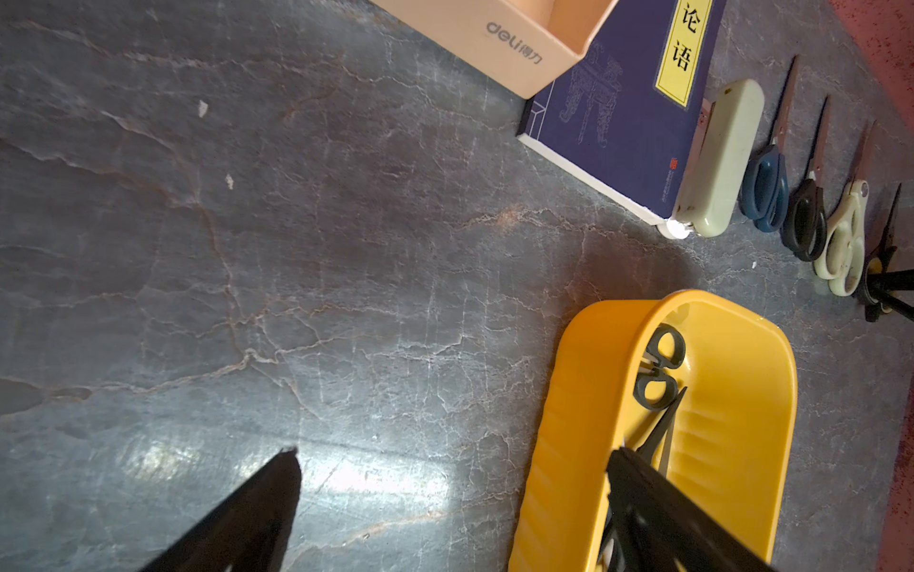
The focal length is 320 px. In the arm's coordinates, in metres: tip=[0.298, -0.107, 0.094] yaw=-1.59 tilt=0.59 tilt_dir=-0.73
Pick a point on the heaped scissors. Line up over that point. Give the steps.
Heaped scissors: pixel (763, 191)
Spot straight below the gripper: (390, 379)
Gap right in the image ≈ 0.341 m
Gap up in the image ≈ 0.122 m
Image right, in the arm's axes = (cos(yaw), sin(yaw)) = (cos(-1.59), sin(-1.59)) = (-0.019, -1.000)
Image up, in the arm's axes = (-sin(yaw), cos(yaw)) = (1.000, -0.019)
Move = gap right · image right + gap up · image up = 0.341 · (-0.019, -1.000) + 0.122 · (1.000, -0.019) = (0.116, -0.343) m
Target = tip + move = (0.298, -0.107) + (0.116, -0.343) = (0.414, -0.450) m
Length of the move = √(0.116² + (-0.343)²) = 0.362 m
Lined up already (within 0.02 m)? 0.362 ≥ 0.02, so no
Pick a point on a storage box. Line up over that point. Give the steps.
Storage box: pixel (521, 50)
Spot straight below the gripper: (390, 379)
Gap right in the image ≈ 0.059 m
Gap up in the image ≈ 0.157 m
Image right, in the arm's axes = (cos(yaw), sin(yaw)) = (cos(-1.59), sin(-1.59)) = (-0.019, -1.000)
Image up, in the arm's axes = (-sin(yaw), cos(yaw)) = (1.000, -0.019)
Move = gap right · image right + gap up · image up = 0.059 · (-0.019, -1.000) + 0.157 · (1.000, -0.019) = (0.156, -0.062) m
Target = tip + move = (0.298, -0.107) + (0.156, -0.062) = (0.454, -0.169) m
Length of the move = √(0.156² + (-0.062)²) = 0.168 m
Lined up already (within 0.02 m)? 0.168 ≥ 0.02, so no
